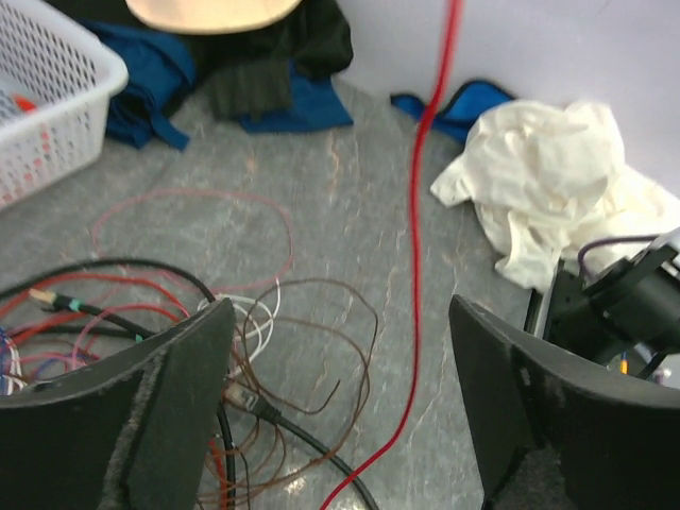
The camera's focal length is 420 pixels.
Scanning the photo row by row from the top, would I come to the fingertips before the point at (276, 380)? Yes
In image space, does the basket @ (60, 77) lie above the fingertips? Yes
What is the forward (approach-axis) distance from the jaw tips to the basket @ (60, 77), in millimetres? Around 321mm
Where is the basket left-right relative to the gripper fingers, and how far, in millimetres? Left 284mm
